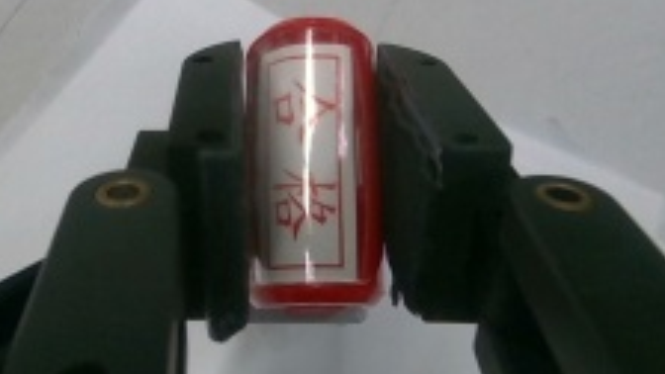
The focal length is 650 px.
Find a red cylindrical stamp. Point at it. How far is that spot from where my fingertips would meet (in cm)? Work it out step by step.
Where the fingertips would meet: at (292, 132), depth ≈ 10.8 cm
Red cylindrical stamp: at (310, 60), depth ≈ 10.6 cm
Forward = object depth - fingertip depth = 10.6 - 10.8 = -0.2 cm
Right of the fingertips ≈ 0.3 cm
Down from the fingertips ≈ -1.2 cm
Straight-line distance = sqrt(forward^2 + right^2 + down^2) = sqrt((-0.2)^2 + 0.3^2 + (-1.2)^2) = 1.3 cm
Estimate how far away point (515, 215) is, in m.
0.076
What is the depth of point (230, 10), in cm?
17.9
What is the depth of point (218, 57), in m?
0.109
